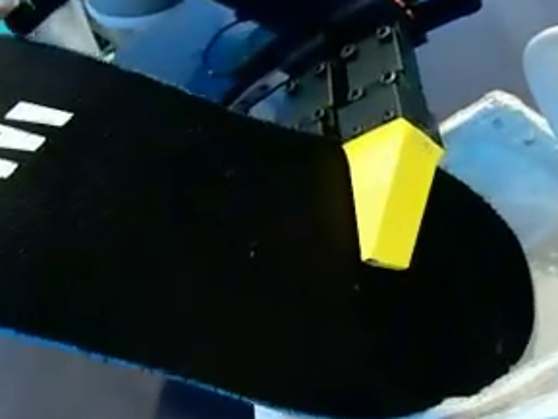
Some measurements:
The 3D distance between the insole at pixel x=143, y=234 and the spot at x=531, y=143 comes to 118mm.
Straight-line distance, the spot at x=277, y=296 to the spot at x=219, y=309: 15mm.
The spot at x=317, y=371 appears at a camera distance of 87mm.
Between the spot at x=205, y=176 and the spot at x=352, y=392, the distance is 61mm.
The range from the camera to the insole at pixel x=143, y=234 is 72mm.
